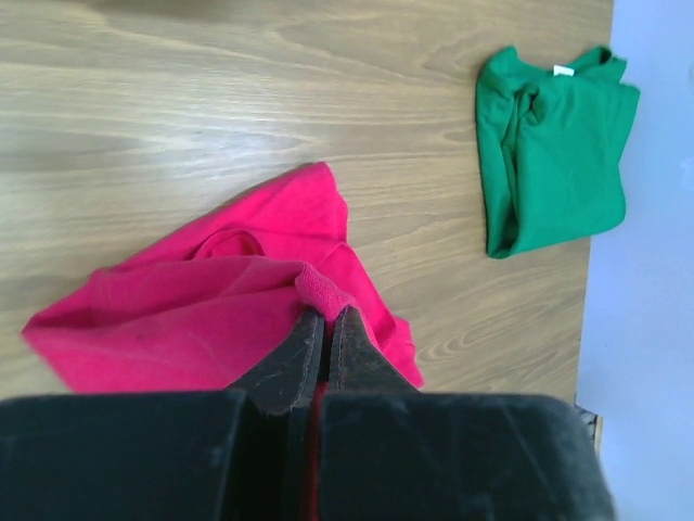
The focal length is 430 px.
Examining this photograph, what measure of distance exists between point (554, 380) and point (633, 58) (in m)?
0.419

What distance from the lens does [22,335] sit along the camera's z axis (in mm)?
227

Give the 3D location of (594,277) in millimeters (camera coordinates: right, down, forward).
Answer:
(347, 15, 597)

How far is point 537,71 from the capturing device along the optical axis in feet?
1.411

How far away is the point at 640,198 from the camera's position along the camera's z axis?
0.532 meters

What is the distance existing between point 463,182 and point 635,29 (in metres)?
0.326

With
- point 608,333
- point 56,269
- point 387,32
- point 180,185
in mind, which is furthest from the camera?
point 608,333

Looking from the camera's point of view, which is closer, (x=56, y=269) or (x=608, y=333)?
(x=56, y=269)

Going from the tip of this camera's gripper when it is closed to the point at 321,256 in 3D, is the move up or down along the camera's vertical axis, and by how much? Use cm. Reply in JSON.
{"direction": "up", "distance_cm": 2.4}

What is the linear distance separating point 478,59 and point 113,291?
361 mm

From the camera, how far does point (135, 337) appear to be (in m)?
0.220

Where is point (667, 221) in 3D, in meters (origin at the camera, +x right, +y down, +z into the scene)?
(0.389, -0.055, 0.515)

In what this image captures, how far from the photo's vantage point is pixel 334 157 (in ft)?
1.068

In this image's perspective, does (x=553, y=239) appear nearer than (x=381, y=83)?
No

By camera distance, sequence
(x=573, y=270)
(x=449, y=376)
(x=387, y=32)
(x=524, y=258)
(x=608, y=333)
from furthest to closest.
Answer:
(x=608, y=333)
(x=573, y=270)
(x=524, y=258)
(x=449, y=376)
(x=387, y=32)

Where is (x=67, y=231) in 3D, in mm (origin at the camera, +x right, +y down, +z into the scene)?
(-160, -20, 238)

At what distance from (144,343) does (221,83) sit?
0.167 metres

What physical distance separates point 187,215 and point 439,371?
295 mm

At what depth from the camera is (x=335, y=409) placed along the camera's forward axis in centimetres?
3.4

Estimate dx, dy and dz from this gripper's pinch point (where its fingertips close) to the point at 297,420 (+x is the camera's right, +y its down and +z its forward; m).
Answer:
(0.000, 0.002, -0.099)

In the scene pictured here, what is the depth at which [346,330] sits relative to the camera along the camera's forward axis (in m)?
0.114

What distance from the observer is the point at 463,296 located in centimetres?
43.8

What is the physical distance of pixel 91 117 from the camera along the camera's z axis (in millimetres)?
234

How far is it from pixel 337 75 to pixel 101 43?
6.06 inches

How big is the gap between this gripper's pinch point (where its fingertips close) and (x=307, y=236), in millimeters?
170

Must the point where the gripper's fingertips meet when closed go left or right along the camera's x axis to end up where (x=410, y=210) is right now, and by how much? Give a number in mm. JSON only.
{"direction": "right", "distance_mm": 60}

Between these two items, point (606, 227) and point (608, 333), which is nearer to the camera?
point (606, 227)
